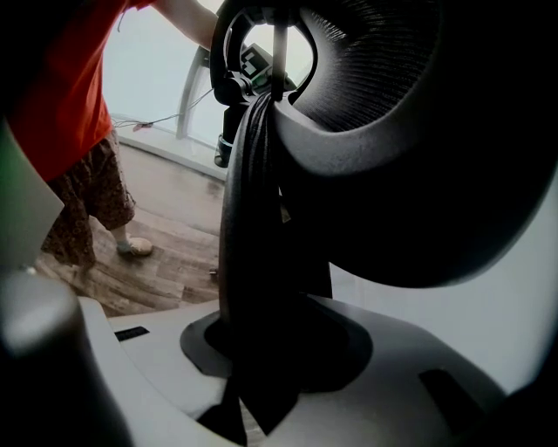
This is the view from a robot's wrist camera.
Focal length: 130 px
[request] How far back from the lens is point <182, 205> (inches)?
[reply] Roughly 37.3 inches.
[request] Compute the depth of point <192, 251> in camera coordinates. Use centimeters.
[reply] I'd estimate 83.6 centimeters.
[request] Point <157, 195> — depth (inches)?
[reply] Its depth is about 33.5 inches.
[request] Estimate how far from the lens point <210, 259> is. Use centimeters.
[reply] It's about 87.9 centimeters away.
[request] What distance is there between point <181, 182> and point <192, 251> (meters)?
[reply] Roughly 0.668 meters in a straight line.
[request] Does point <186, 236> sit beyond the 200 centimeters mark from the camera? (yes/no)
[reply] no
